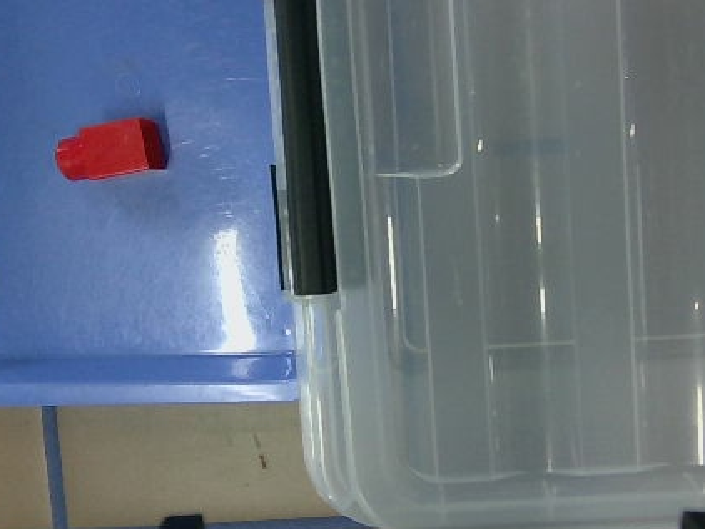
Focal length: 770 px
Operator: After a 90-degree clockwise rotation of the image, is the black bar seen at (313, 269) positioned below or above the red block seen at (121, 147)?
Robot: below
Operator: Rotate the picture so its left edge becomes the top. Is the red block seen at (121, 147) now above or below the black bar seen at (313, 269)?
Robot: above
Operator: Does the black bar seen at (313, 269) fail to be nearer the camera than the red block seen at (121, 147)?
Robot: no
